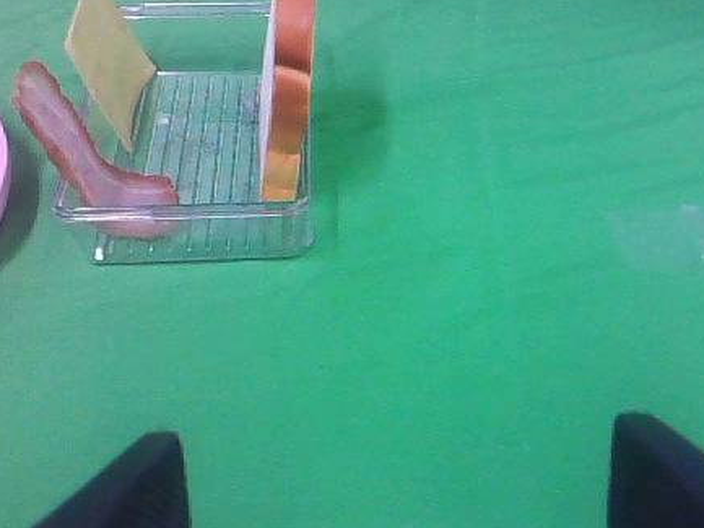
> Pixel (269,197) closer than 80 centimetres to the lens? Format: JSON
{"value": true}
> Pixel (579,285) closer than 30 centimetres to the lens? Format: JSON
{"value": false}
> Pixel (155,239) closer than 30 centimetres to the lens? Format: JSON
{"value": false}
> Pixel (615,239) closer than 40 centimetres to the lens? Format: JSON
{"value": false}
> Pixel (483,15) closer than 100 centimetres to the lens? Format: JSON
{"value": true}
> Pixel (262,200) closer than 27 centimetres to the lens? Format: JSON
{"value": false}
